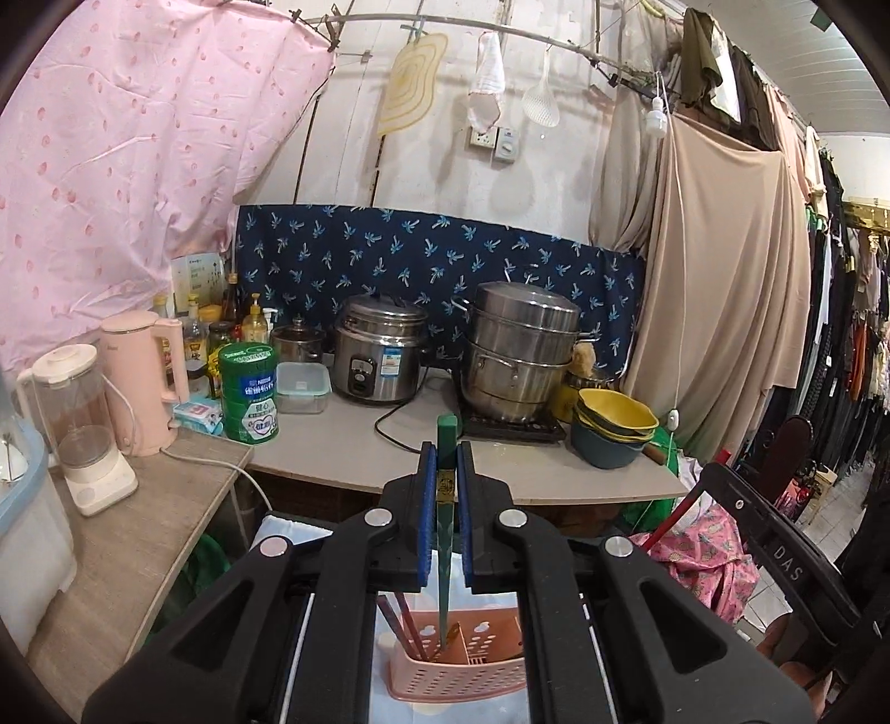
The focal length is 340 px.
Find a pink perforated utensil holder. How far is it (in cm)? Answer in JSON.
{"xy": [493, 634], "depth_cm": 29.0}
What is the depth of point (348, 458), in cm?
65.7
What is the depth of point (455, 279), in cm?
106.4
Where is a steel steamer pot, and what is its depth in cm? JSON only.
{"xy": [523, 328], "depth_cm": 75.1}
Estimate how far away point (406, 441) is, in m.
0.762
